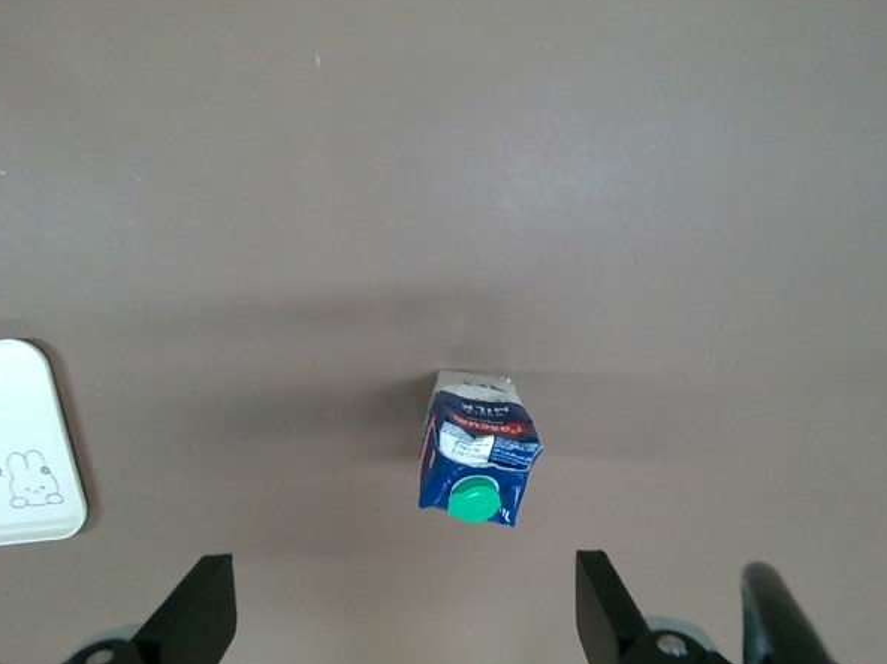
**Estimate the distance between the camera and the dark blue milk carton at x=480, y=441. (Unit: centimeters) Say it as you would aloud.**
thirty-seven centimetres

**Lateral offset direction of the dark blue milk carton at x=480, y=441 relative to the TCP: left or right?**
right

